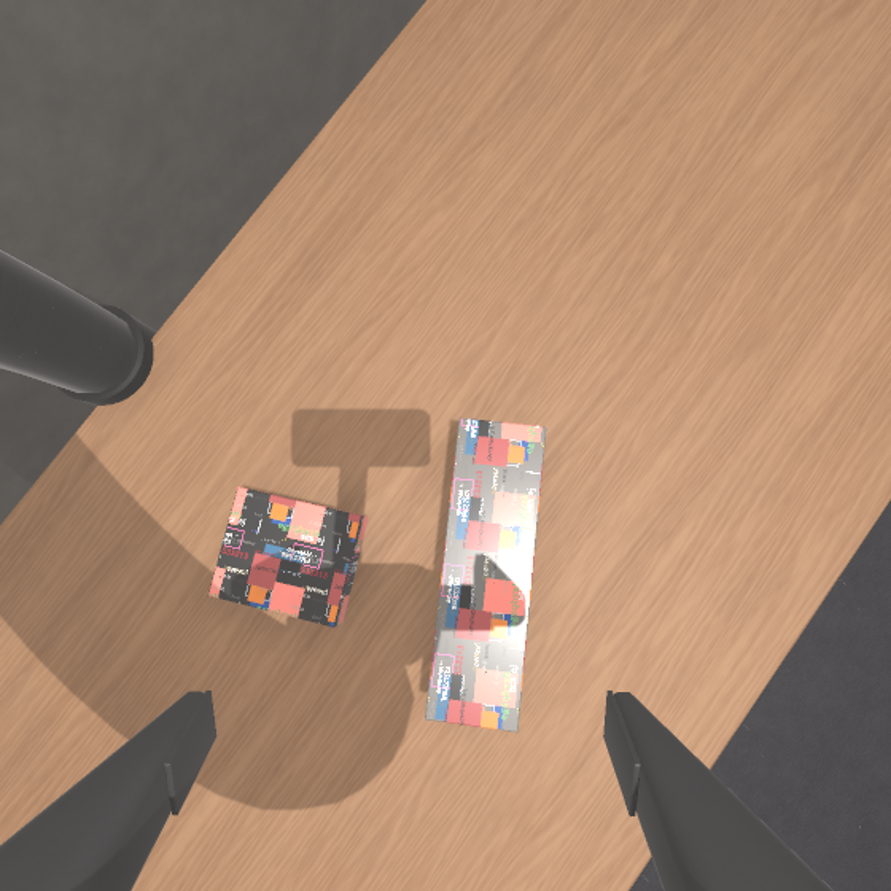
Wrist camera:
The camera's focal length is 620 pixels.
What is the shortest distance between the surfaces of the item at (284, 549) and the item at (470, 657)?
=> 73 mm
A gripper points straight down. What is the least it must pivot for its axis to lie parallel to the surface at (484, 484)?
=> 90°
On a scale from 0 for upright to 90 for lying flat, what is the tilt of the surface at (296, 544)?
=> 90°
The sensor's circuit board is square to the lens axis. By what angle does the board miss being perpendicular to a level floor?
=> 81°
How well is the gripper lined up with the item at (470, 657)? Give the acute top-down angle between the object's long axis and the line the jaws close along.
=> 83°
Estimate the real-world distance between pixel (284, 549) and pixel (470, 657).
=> 176 mm
